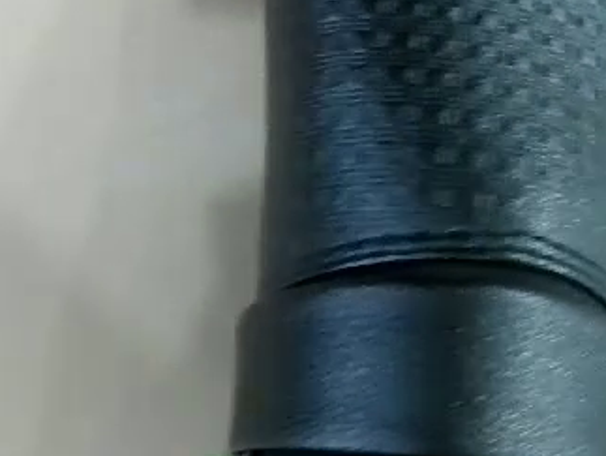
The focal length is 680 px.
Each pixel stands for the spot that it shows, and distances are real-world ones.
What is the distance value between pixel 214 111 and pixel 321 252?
0.246ft

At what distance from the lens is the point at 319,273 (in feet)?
0.332

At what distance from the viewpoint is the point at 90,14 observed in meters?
0.156

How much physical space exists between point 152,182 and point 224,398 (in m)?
0.063

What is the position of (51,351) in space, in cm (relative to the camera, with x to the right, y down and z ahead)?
(-6.9, 3.3, 17.7)

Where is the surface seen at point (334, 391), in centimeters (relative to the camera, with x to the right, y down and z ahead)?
(0.5, 2.3, 9.4)

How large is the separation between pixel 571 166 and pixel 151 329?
120mm

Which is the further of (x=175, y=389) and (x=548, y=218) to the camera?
(x=175, y=389)

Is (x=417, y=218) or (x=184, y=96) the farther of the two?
(x=184, y=96)

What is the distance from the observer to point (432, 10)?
98mm

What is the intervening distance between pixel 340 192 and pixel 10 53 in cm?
10.3

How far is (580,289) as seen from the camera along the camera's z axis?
0.097 metres

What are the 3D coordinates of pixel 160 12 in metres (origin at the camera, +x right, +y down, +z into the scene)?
(-0.034, -0.053, 0.158)

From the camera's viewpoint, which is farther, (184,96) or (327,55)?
(184,96)

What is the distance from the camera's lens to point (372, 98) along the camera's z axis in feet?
0.329

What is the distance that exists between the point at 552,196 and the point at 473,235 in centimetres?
1.4

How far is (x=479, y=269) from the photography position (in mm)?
94

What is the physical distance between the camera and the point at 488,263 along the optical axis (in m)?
0.095

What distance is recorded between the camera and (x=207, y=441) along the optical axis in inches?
7.36

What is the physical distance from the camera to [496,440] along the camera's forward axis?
0.289 feet

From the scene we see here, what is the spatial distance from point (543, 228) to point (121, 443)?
14.0cm
